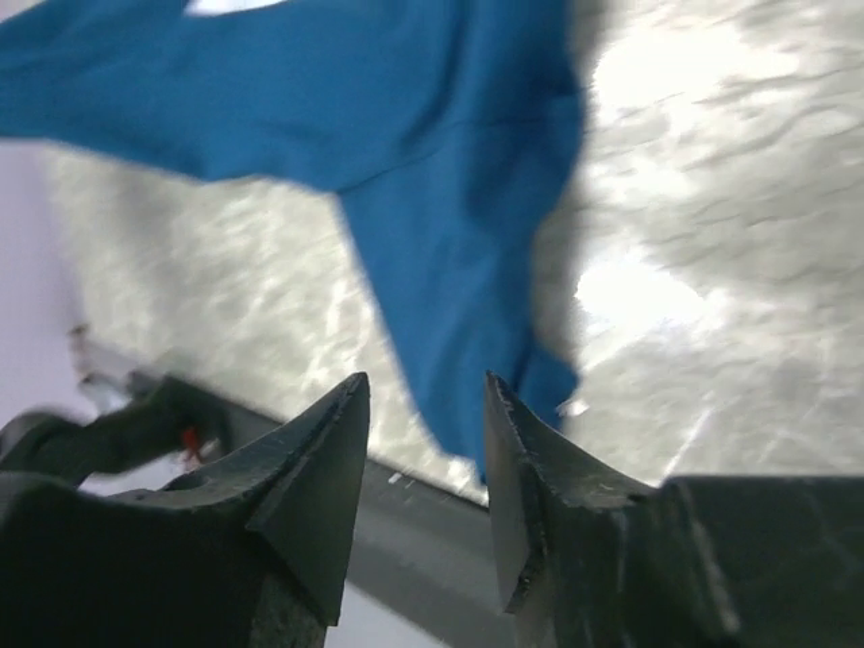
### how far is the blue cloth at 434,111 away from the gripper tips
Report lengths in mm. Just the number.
137

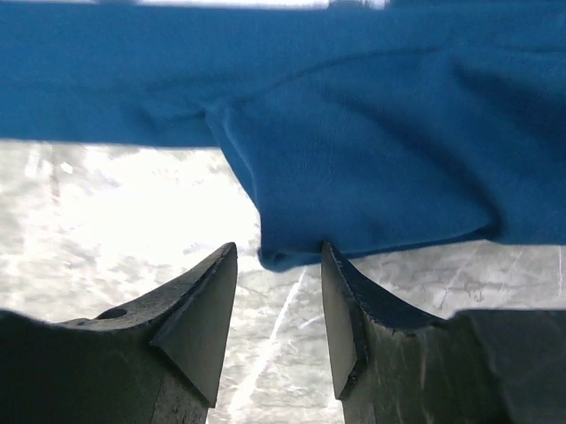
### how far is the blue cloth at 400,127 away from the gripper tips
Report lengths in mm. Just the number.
75

